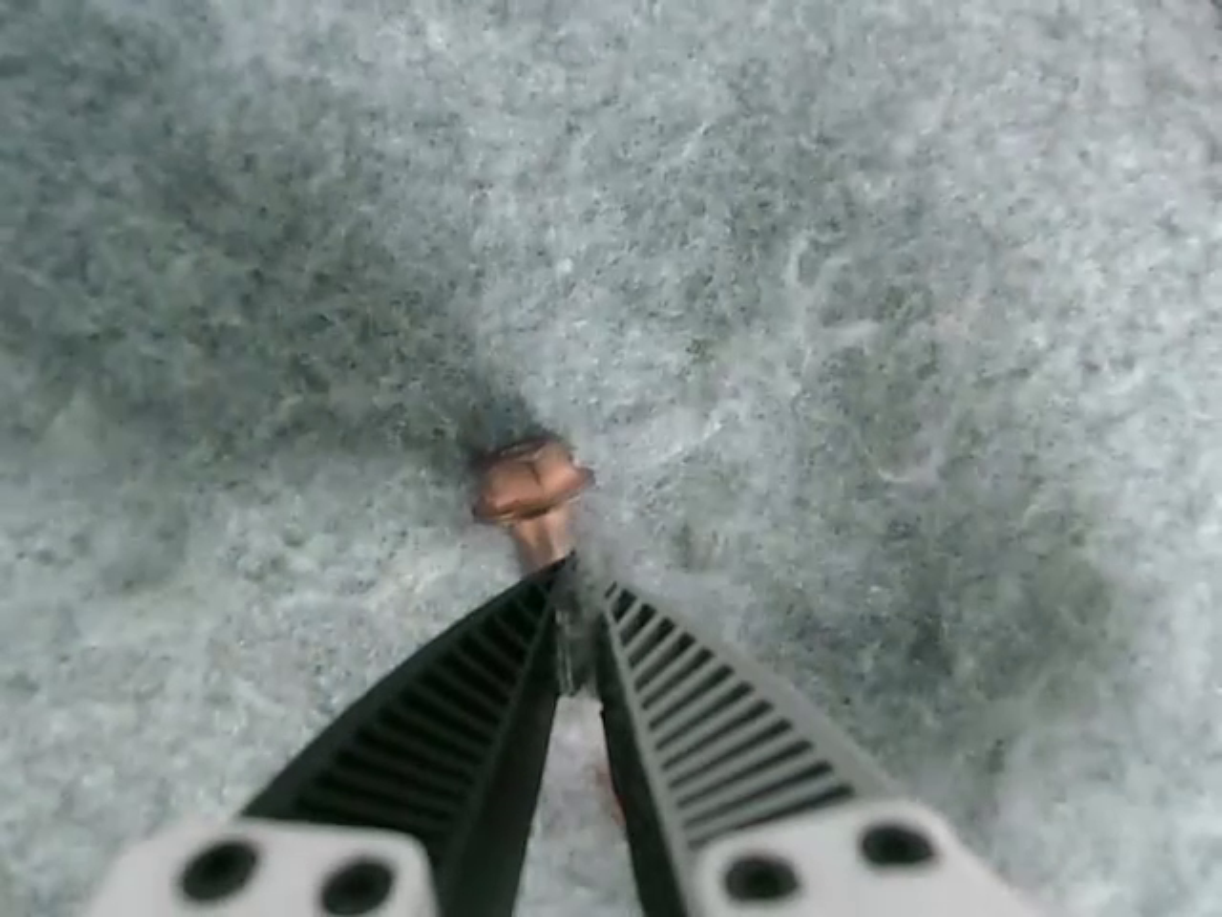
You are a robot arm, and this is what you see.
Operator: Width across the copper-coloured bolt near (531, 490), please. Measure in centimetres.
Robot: It measures about 2 cm.
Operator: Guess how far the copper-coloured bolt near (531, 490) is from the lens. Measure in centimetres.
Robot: Roughly 14 cm.
